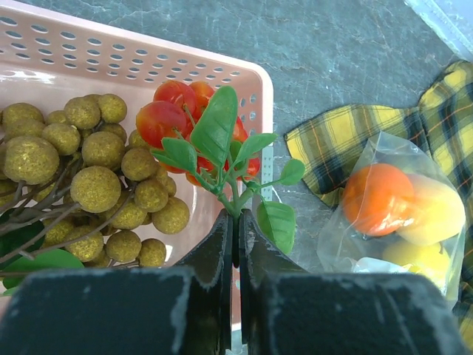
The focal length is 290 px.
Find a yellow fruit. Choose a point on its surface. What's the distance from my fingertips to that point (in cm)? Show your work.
Where the fingertips would meet: pixel (236, 214), depth ≈ 14.9 cm
Yellow fruit: pixel (427, 260), depth ≈ 32.8 cm
Forward = object depth - fingertip depth = 32.8 - 14.9 = 17.9 cm
Right of the fingertips ≈ 21.7 cm
Down from the fingertips ≈ 7.7 cm
Straight-line distance = √(forward² + right² + down²) = √(17.9² + 21.7² + 7.7²) = 29.2 cm
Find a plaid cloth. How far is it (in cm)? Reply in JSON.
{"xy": [327, 142], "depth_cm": 37.7}
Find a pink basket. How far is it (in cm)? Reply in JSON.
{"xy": [58, 57], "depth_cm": 20.4}
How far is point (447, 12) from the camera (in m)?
0.50
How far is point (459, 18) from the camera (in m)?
0.51
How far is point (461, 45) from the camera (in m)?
0.54
